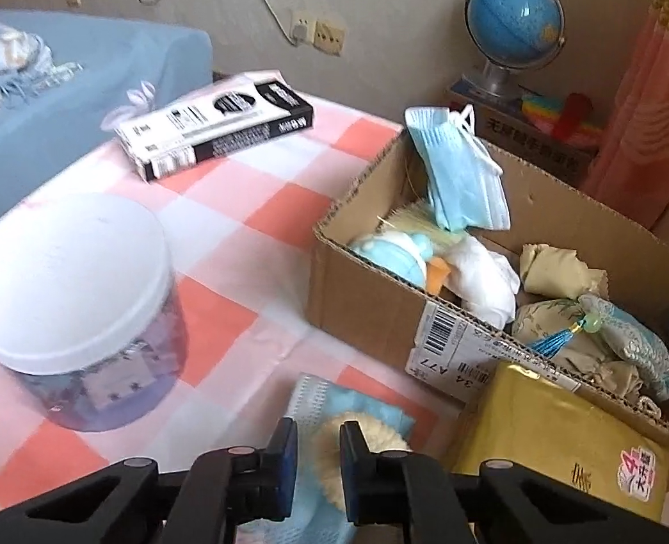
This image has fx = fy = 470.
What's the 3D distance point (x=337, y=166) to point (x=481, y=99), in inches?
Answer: 27.3 in
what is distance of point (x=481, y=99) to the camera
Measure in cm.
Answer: 91.6 cm
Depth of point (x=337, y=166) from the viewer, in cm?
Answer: 36.1 cm
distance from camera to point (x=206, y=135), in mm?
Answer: 344 mm
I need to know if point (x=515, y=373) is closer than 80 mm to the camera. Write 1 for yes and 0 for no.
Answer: 0
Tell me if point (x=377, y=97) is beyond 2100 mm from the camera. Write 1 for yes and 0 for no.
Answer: 0
